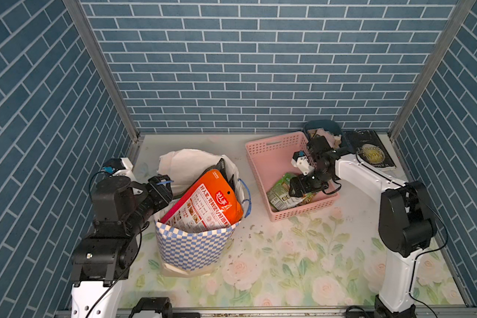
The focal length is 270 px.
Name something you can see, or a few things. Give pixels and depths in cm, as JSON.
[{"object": "dark teal storage bin", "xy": [330, 125], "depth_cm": 120.3}]
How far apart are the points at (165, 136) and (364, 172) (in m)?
0.903
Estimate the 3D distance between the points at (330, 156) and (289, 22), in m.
0.481
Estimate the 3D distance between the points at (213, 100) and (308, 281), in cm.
76.6
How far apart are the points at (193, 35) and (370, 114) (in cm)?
80.2
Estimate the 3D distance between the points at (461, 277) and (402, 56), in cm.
77.8
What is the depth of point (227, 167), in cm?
83.4
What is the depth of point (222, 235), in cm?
67.1
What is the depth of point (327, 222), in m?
0.964
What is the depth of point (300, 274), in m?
0.847
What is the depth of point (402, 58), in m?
1.001
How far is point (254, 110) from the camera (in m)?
1.177
